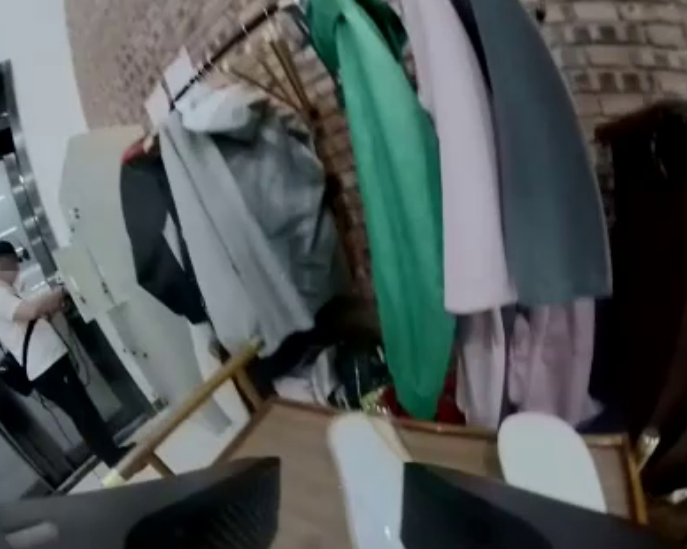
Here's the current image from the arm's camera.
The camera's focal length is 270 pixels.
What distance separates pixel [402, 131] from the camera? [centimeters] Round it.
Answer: 32
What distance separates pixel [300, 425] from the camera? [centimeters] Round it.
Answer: 43
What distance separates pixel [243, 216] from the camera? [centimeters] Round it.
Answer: 64
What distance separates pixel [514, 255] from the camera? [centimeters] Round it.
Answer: 28
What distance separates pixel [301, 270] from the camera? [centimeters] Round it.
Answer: 80
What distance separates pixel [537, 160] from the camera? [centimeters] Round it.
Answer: 24
